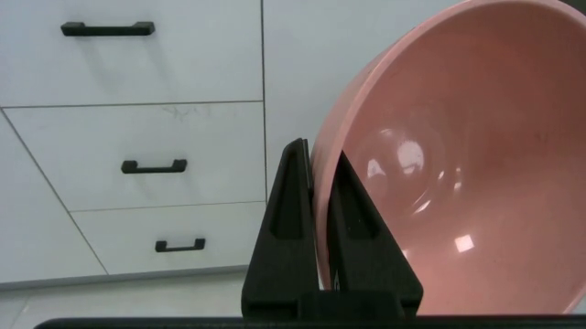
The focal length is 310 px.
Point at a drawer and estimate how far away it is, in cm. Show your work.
Location: (82, 140)
Endpoints: (36, 159), (263, 154)
Span in the image = sqrt((263 - 36)**2 + (159 - 154)**2) = 227 px
True span ~ 36.8 cm
Distance = focal length * true span / span in the image = 310 * 36.8 / 227 = 50.3 cm
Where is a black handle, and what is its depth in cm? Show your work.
Location: (74, 28)
Endpoints: (61, 29), (154, 29)
Span in the image = 154 - 61 = 93 px
True span ~ 10.6 cm
Distance = focal length * true span / span in the image = 310 * 10.6 / 93 = 35.3 cm
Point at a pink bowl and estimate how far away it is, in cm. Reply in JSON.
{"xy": [454, 123], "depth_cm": 16.6}
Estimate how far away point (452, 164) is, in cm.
17.6
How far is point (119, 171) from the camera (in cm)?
52.1
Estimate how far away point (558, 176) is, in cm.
15.4
